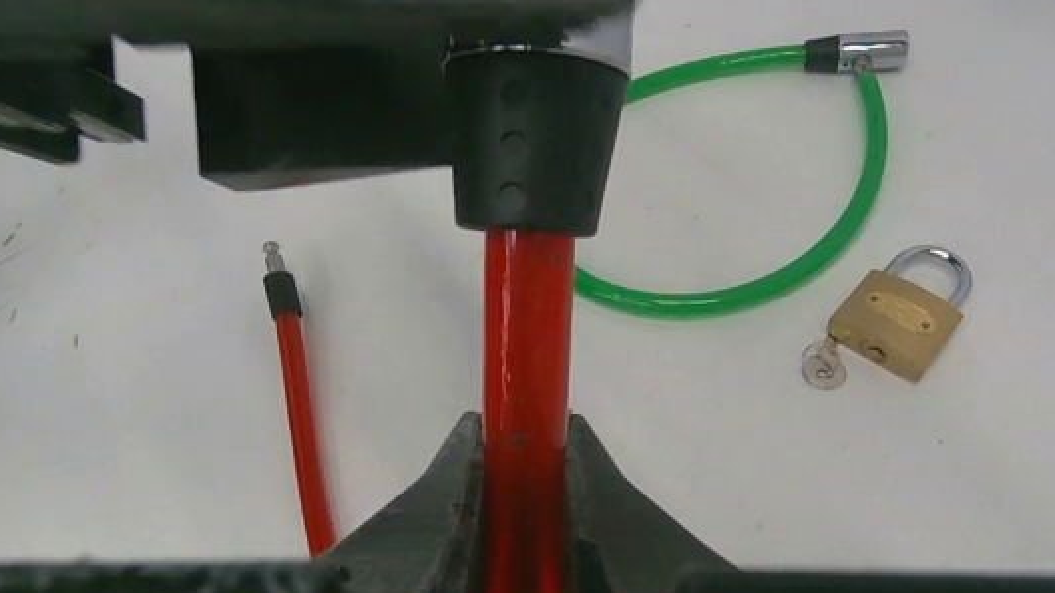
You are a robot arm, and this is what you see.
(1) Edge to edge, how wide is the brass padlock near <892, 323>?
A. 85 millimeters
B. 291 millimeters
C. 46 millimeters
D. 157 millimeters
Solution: C
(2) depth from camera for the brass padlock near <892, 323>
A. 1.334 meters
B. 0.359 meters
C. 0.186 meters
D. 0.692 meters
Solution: B
